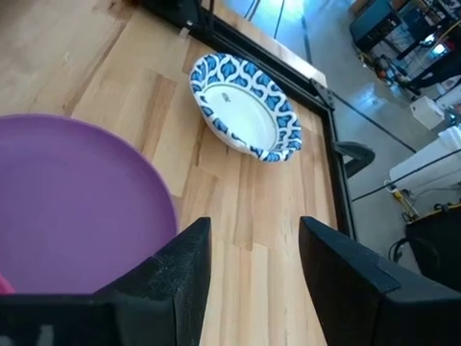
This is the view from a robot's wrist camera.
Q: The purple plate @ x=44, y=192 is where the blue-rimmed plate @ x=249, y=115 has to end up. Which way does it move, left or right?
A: left
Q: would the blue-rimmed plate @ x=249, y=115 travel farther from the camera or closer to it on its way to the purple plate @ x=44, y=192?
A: closer
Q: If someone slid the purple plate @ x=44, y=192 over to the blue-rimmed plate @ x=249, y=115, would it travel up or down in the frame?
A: up
